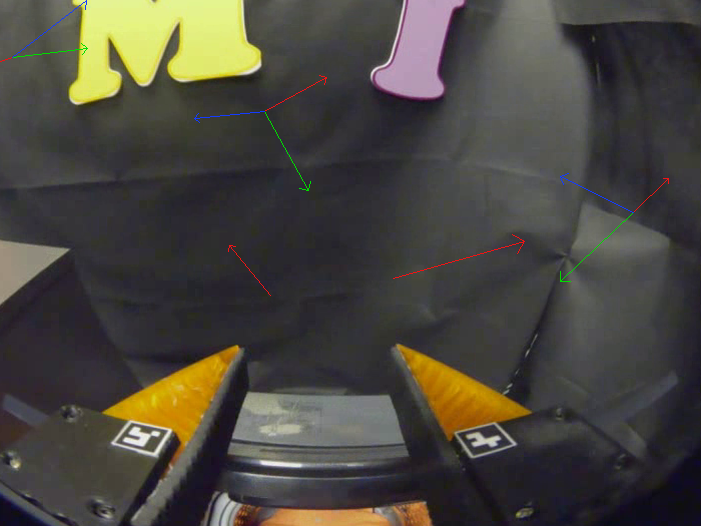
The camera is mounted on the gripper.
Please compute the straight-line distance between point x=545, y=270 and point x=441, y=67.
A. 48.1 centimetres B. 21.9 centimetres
A. 48.1 centimetres
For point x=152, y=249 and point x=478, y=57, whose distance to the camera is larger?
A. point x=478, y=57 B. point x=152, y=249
B. point x=152, y=249
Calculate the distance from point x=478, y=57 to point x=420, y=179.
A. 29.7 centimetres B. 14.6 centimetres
A. 29.7 centimetres
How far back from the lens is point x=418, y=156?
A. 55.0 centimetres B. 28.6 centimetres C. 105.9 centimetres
A. 55.0 centimetres
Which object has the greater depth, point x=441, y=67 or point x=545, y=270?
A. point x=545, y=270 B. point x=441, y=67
A. point x=545, y=270
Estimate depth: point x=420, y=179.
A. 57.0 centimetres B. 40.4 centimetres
A. 57.0 centimetres
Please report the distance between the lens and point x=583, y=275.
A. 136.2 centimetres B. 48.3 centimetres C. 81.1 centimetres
B. 48.3 centimetres
